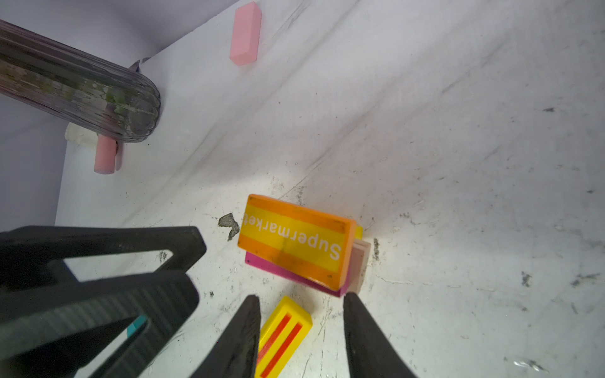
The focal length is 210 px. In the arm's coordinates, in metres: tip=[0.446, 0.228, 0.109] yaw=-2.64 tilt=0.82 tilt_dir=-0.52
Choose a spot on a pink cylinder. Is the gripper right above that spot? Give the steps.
Pink cylinder: at (105, 157)
Going straight down, the gripper lands at: (350, 271)
Gap right in the image ≈ -0.386 m
Gap up in the image ≈ 0.140 m
Image right, in the arm's axes = (cos(yaw), sin(yaw)) = (cos(-2.64), sin(-2.64)) = (-0.877, -0.481)
Image up, in the arm's axes = (-sin(yaw), cos(yaw)) = (0.481, -0.877)
Move = gap right * image right + gap up * image up = -0.386 * (-0.877, -0.481) + 0.140 * (0.481, -0.877) = (0.406, 0.063) m
Target = tip + move = (0.446, 0.228) + (0.406, 0.063) = (0.852, 0.291) m
Distance to move = sqrt(0.406^2 + 0.063^2) = 0.411 m
Lined up (within 0.02 m)? 0.411 >= 0.02, so no
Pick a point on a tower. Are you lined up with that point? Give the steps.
Tower: at (295, 242)
Going straight down, the gripper lands at: (350, 271)
Gap right in the image ≈ 0.000 m
Gap up in the image ≈ 0.024 m
Image right, in the arm's axes = (cos(yaw), sin(yaw)) = (cos(-2.64), sin(-2.64)) = (-0.877, -0.481)
Image up, in the arm's axes = (-sin(yaw), cos(yaw)) = (0.481, -0.877)
Move = gap right * image right + gap up * image up = 0.000 * (-0.877, -0.481) + 0.024 * (0.481, -0.877) = (0.012, -0.021) m
Target = tip + move = (0.446, 0.228) + (0.012, -0.021) = (0.458, 0.207) m
Distance to move = sqrt(0.012^2 + (-0.021)^2) = 0.024 m
Lined up (within 0.02 m)? 0.024 >= 0.02, so no
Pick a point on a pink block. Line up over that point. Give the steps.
Pink block: at (245, 32)
Going straight down, the gripper lands at: (350, 271)
Gap right in the image ≈ -0.100 m
Gap up in the image ≈ 0.236 m
Image right, in the arm's axes = (cos(yaw), sin(yaw)) = (cos(-2.64), sin(-2.64)) = (-0.877, -0.481)
Image up, in the arm's axes = (-sin(yaw), cos(yaw)) = (0.481, -0.877)
Move = gap right * image right + gap up * image up = -0.100 * (-0.877, -0.481) + 0.236 * (0.481, -0.877) = (0.201, -0.159) m
Target = tip + move = (0.446, 0.228) + (0.201, -0.159) = (0.647, 0.069) m
Distance to move = sqrt(0.201^2 + (-0.159)^2) = 0.256 m
Lined up already (within 0.02 m)? 0.256 >= 0.02, so no
